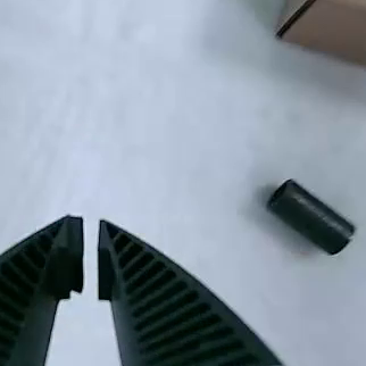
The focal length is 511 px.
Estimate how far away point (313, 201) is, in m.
0.223
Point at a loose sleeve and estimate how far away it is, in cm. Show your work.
Position in the image: (311, 217)
Opposite edges: (298, 233), (322, 202)
Size in the image = sqrt((322 - 298)^2 + (233 - 202)^2) = 39 px
True size ≈ 1.7 cm
Depth = focal length * true size / size in the image = 511 * 1.7 / 39 = 22.3 cm
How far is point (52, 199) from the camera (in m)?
0.238
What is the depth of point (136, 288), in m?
0.104
